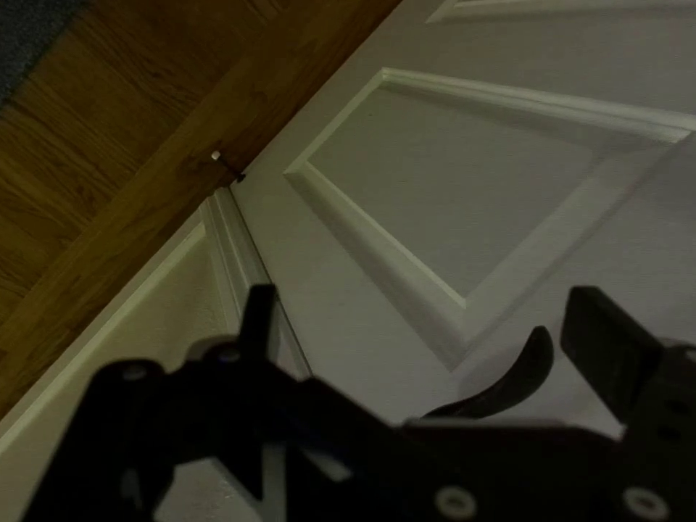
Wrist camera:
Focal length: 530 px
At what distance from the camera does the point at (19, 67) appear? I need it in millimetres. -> 934 millimetres
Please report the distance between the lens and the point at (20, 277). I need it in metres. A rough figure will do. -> 1.08 metres
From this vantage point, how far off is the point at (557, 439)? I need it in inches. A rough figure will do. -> 4 inches
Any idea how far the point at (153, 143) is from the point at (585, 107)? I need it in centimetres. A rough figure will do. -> 84 centimetres
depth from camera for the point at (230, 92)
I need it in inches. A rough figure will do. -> 42 inches
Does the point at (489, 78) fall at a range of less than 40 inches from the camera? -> Yes
